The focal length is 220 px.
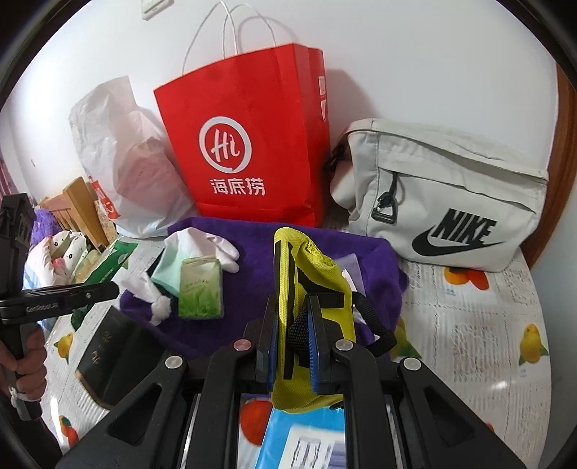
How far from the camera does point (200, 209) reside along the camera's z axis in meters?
0.385

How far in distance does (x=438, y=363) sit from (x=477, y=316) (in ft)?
0.302

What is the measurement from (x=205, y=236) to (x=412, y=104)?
37.9 centimetres

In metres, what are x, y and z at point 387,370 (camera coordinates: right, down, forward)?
(0.035, 0.047, 0.068)

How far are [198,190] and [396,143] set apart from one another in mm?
309

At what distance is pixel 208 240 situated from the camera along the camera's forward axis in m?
0.304

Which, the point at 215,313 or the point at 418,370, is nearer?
the point at 418,370

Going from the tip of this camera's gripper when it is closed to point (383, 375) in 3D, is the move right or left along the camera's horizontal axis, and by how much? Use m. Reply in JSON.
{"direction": "right", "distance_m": 0.032}

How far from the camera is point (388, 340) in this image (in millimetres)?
121

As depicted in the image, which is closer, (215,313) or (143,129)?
(215,313)

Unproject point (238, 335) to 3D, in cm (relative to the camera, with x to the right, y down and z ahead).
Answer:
(-6.3, 10.4, 23.6)

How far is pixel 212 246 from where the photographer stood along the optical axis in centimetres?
29.9

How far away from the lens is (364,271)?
10.05 inches

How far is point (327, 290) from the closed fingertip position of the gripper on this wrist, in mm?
24

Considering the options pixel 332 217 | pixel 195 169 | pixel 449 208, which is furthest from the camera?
pixel 332 217

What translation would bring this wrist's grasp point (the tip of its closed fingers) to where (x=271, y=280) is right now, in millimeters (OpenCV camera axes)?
(-30, 10, 161)

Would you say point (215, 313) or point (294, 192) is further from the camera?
point (294, 192)

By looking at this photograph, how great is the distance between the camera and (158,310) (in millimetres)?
244

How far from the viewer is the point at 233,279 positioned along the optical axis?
29.8 centimetres

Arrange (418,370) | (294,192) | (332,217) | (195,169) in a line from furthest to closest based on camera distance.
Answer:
(332,217) → (195,169) → (294,192) → (418,370)

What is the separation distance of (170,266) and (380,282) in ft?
0.904

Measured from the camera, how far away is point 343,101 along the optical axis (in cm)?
29.2

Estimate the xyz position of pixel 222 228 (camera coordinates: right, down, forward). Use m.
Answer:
(-0.114, -0.026, 0.346)

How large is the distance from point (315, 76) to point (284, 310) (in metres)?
0.272

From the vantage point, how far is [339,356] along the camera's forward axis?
7.3cm

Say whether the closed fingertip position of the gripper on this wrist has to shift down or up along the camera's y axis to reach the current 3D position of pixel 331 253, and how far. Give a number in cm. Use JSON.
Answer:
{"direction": "up", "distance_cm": 2.5}

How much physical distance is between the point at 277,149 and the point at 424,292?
0.261 m
